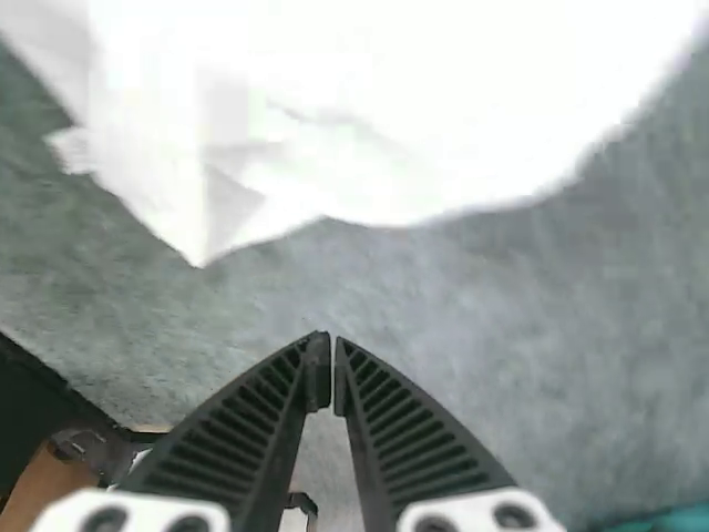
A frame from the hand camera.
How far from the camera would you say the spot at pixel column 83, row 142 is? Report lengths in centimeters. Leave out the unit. 17.6
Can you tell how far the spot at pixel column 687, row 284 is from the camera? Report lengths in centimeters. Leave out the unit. 19.3
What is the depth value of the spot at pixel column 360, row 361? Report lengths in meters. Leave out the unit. 0.128
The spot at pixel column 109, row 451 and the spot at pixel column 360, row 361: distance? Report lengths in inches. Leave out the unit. 8.0
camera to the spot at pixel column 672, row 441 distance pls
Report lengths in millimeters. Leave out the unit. 238
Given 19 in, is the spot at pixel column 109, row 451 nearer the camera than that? yes
